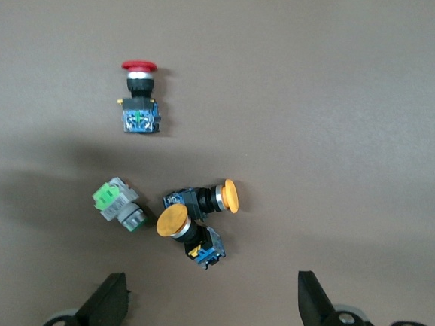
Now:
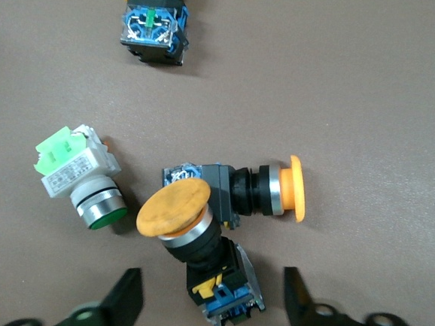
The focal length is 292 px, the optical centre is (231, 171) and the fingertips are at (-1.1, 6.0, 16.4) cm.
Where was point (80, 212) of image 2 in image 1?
[124, 225]
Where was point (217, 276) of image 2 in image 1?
[198, 246]
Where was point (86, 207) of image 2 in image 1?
[127, 222]
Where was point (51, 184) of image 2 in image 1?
[106, 214]
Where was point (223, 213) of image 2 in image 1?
[196, 214]
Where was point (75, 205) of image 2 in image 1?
[121, 222]
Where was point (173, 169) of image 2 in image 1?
[168, 196]
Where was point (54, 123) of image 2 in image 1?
[97, 179]
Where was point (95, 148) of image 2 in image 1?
[124, 190]
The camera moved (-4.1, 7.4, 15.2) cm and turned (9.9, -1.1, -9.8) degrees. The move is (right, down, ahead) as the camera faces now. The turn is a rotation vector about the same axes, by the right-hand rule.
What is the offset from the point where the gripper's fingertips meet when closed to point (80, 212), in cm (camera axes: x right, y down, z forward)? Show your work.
Match in image 1: (124, 225)
Lens distortion: small
Without the rotation = (124, 225) rotated by (-9.9, 1.1, 9.8) degrees = (114, 259)
Shift in y = 259 - 212 = 47 px
Pixels from centre = 259 - 171 = 88 px
Depth = (focal length * move down - pixels from centre * move ahead) / shift = (292 * 7.4 - 88 * 15.2) / 47 = (2160.8 - 1337.6) / 47 = 823.2 / 47 = 17.5 cm
Right of the camera = (x - centre x) * depth / focal length = (80 - 231) * 17.5 / 292 = -9.0 cm
Down from the camera = (y - centre y) * depth / focal length = (212 - 171) * 17.5 / 292 = 2.5 cm
Offset = (right, down, depth) - fingertips = (-9.0, 2.5, 17.5) - (-1.1, 6.0, 16.4) = (-7.9, -3.5, 1.1) cm
Between the fingers? no
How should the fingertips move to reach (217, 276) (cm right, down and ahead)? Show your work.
Match in image 1: (198, 246)
Lens distortion: small
Without the rotation = (198, 246) rotated by (-9.9, 1.1, 9.8) degrees = (184, 296)
Shift in x = 184 - 217 = -33 px
Pixels from centre = 184 - 231 = -47 px
Depth = (focal length * move right - pixels from centre * move ahead) / shift = (292 * (-4.1) - (-47) * 15.2) / (-33) = (-1197.2 - (-714.4)) / (-33) = -482.8 / (-33) = 14.6 cm
Right of the camera = (x - centre x) * depth / focal length = (217 - 231) * 14.6 / 292 = -0.7 cm
Down from the camera = (y - centre y) * depth / focal length = (276 - 171) * 14.6 / 292 = 5.2 cm
Offset = (right, down, depth) - fingertips = (-0.7, 5.2, 14.6) - (-1.1, 6.0, 16.4) = (0.4, -0.8, -1.8) cm
Between the fingers? yes
